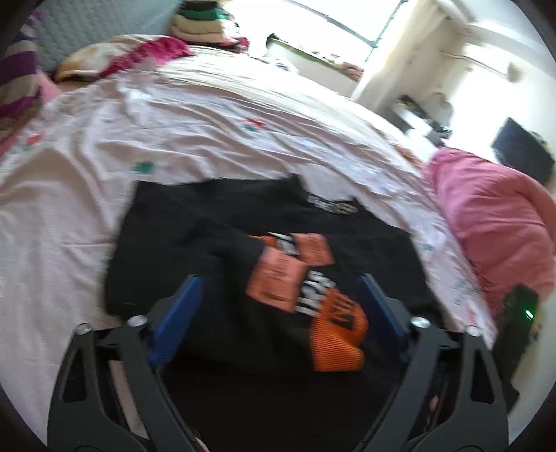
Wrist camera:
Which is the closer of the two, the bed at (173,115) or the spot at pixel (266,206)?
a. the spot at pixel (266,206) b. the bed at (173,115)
a. the spot at pixel (266,206)
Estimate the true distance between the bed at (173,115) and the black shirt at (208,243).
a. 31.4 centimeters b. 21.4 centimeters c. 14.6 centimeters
a. 31.4 centimeters
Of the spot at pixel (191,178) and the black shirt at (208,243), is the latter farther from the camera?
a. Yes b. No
b. No
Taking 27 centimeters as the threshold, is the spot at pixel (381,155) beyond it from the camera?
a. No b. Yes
b. Yes
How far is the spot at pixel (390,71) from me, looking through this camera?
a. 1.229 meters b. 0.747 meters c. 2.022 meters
c. 2.022 meters
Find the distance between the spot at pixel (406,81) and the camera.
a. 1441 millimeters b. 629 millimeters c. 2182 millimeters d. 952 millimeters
c. 2182 millimeters
